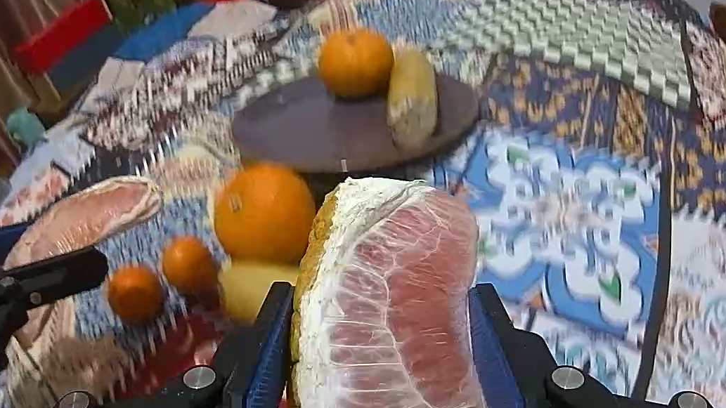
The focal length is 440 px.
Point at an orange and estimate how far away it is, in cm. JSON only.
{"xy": [354, 62], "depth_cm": 35.3}
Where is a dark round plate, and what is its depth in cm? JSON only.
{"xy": [303, 128], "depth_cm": 34.3}
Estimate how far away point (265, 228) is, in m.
0.231
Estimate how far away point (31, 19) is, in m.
1.258
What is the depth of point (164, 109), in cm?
38.8
